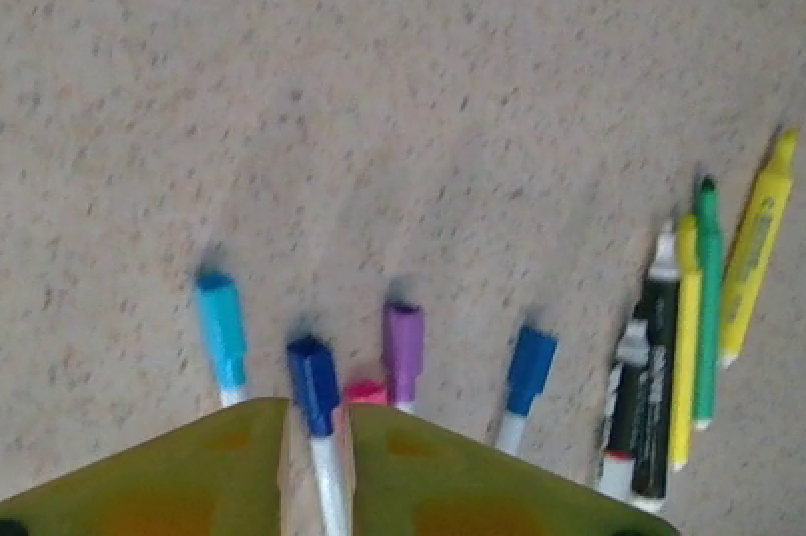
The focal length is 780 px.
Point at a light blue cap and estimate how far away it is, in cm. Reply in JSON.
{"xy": [218, 305], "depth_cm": 23.5}
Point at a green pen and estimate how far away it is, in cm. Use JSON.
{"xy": [707, 200], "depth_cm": 36.0}
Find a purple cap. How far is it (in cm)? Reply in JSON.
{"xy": [405, 319], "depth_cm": 27.3}
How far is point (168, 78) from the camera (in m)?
0.231
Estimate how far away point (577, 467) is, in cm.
34.9
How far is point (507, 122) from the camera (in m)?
0.302
